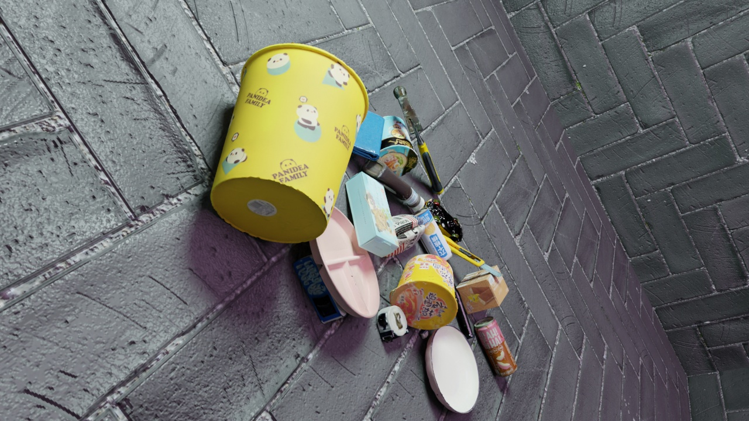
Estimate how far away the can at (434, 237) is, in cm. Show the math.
Opposite edges: (425, 224), (446, 260)
Actual span parallel to the image plane ≈ 10.2 cm
Span in pixels = √((446 - 425)² + (260 - 224)²) = 42 px
Focal length ≈ 540 px
Distance from the camera = focal length × actual span / span in pixels = 540 × 10.2 / 42 = 131.1 cm
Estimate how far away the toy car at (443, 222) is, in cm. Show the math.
Opposite edges: (429, 199), (461, 241)
Actual span parallel to the image plane ≈ 13.6 cm
Span in pixels = √((461 - 429)² + (241 - 199)²) = 53 px
Distance from the camera = focal length × actual span / span in pixels = 540 × 13.6 / 53 = 138.6 cm
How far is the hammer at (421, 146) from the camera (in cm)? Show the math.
Opposite edges: (398, 85), (441, 194)
Actual span parallel to the image plane ≈ 29.1 cm
Span in pixels = √((441 - 398)² + (194 - 85)²) = 117 px
Distance from the camera = focal length × actual span / span in pixels = 540 × 29.1 / 117 = 134.3 cm
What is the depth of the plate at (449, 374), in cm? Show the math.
Opposite edges: (444, 326), (461, 413)
Actual span parallel to the image plane ≈ 19.9 cm
Span in pixels = √((461 - 444)² + (413 - 326)²) = 89 px
Distance from the camera = focal length × actual span / span in pixels = 540 × 19.9 / 89 = 120.7 cm
